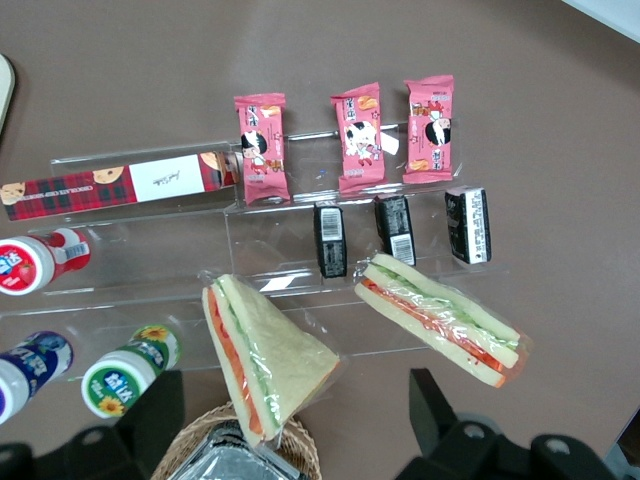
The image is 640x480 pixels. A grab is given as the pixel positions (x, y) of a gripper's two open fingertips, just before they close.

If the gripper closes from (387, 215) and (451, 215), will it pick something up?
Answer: No

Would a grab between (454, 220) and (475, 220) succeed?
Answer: No

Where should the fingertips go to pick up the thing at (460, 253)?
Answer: [[429, 225], [499, 225]]

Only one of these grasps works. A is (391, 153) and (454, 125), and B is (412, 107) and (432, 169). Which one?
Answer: A

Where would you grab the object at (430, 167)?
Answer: [[390, 141], [454, 135]]

